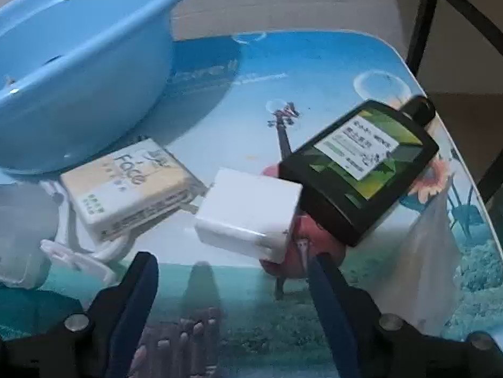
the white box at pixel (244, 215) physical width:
0.046 metres
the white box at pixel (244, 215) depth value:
0.157 metres
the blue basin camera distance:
0.132 metres
